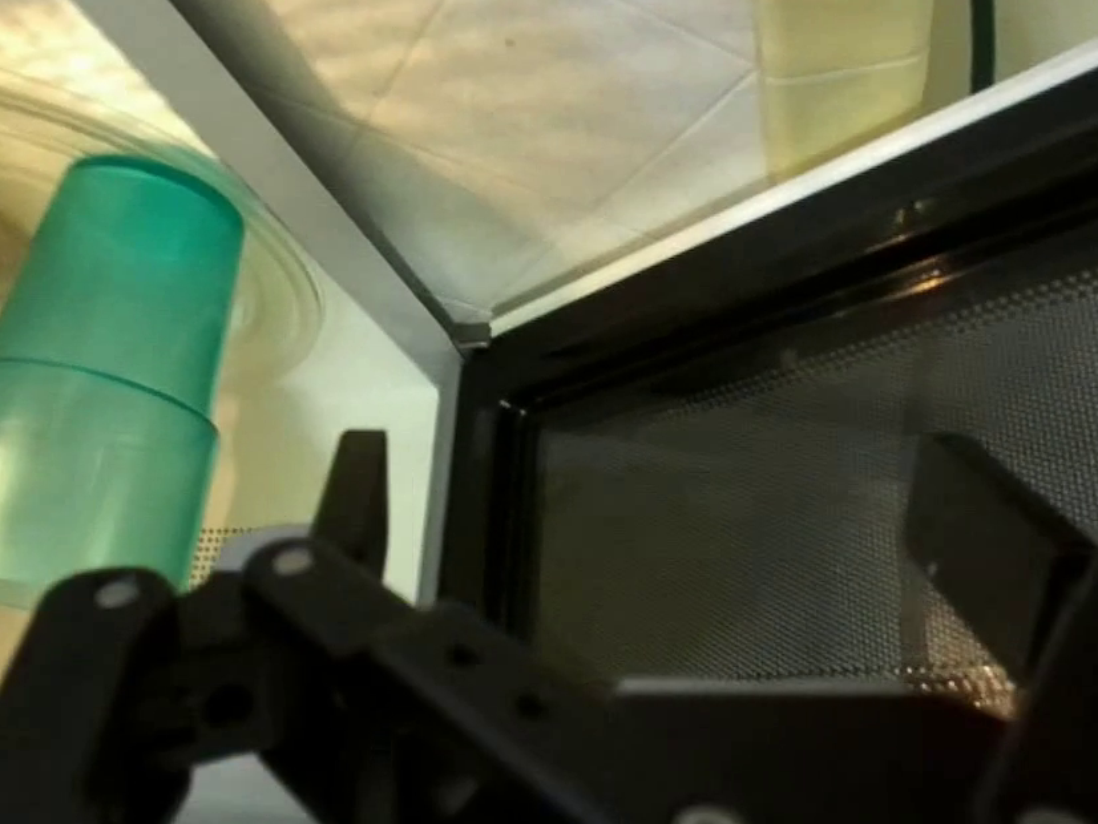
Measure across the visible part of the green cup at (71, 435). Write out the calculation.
Real size ≈ 14.5 cm
Edges: (24, 606), (148, 161)
Size in pixels = √((148 - 24)² + (606 - 161)²) = 462 px
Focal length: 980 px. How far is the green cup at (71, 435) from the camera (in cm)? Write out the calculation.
Distance = focal length × real size / size in pixels = 980 × 14.5 / 462 = 30.8 cm
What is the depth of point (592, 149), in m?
0.385
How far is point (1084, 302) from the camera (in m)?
0.299
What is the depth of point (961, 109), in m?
0.334
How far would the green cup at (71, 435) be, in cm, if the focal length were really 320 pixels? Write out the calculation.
Distance = focal length × real size / size in pixels = 320 × 14.5 / 462 = 10.0 cm
